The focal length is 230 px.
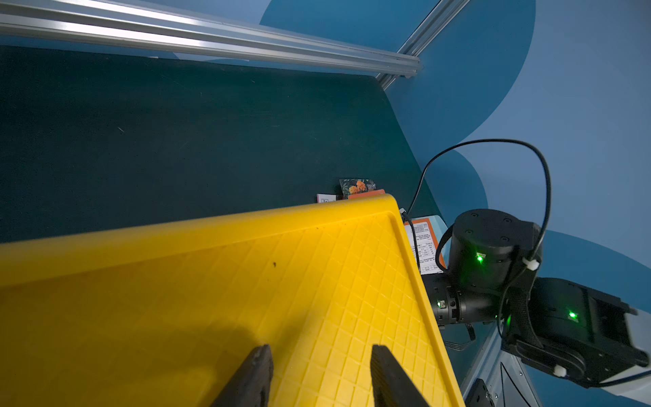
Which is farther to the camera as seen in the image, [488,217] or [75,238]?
[488,217]

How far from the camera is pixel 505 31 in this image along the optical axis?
458 mm

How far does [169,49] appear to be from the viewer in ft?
0.941

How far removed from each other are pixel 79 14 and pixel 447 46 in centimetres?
64.5

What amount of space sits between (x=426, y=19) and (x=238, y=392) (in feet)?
2.249

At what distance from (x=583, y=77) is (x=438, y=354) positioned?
56.4 centimetres

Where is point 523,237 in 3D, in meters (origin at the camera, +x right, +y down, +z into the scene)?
(0.178, 0.018, 0.200)

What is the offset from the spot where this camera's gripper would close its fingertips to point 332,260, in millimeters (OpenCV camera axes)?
(6, -26, 33)

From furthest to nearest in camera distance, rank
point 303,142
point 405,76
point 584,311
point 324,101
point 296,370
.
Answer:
point 405,76, point 324,101, point 303,142, point 584,311, point 296,370

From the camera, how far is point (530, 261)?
7.54 inches

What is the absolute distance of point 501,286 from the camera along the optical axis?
0.218 m

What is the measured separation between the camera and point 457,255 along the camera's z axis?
0.764 ft

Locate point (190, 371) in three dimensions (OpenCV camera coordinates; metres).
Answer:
(-0.048, 0.054, 0.084)

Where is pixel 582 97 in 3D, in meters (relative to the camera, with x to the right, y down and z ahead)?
(0.472, -0.200, 0.412)

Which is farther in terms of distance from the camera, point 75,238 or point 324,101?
point 324,101

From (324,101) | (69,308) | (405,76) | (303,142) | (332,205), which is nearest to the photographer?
(69,308)

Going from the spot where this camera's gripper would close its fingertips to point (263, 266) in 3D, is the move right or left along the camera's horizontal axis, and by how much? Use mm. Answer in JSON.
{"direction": "left", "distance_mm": 27}

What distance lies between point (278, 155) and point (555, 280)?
0.370 m

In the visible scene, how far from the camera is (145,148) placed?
0.913ft

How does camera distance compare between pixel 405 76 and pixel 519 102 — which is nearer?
pixel 519 102

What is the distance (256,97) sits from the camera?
0.382m

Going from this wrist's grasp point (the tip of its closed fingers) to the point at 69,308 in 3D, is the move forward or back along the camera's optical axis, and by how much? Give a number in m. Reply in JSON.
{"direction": "back", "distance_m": 0.022}

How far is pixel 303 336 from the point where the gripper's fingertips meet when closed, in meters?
0.016

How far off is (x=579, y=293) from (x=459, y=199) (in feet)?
1.400

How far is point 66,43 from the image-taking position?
0.259m

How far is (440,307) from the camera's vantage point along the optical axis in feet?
0.825

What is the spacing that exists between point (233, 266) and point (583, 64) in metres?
0.642
